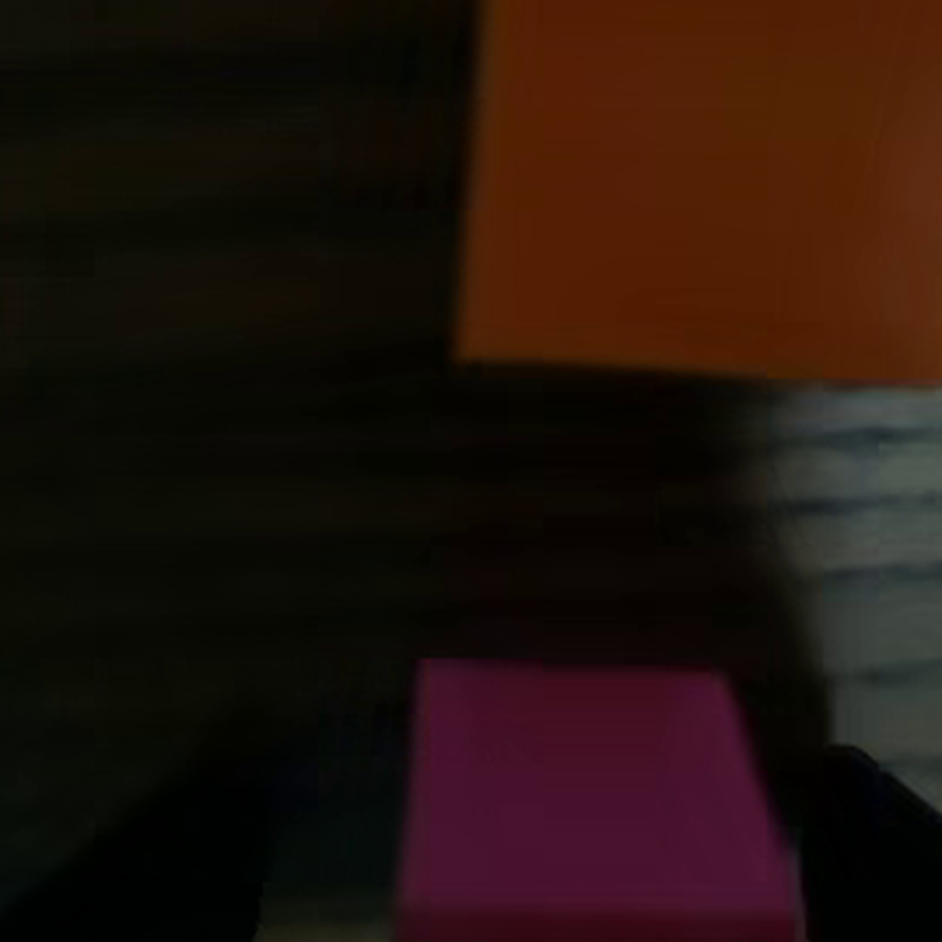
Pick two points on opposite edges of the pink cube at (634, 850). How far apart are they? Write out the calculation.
Physical size ≈ 2.6 cm
Endpoints: (400, 839), (792, 858)
Apparent size = √((792 − 400)² + (858 − 839)²) = 392 px
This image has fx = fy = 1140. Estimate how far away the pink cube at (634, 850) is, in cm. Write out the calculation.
Distance from the camera = focal length × physical size ÷ apparent size = 1140 × 2.6 ÷ 392 = 7.6 cm
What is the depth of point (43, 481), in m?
0.09
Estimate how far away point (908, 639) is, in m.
0.10
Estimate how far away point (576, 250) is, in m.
0.06
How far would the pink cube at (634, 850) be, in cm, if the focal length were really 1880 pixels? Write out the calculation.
Distance from the camera = focal length × physical size ÷ apparent size = 1880 × 2.6 ÷ 392 = 12.5 cm
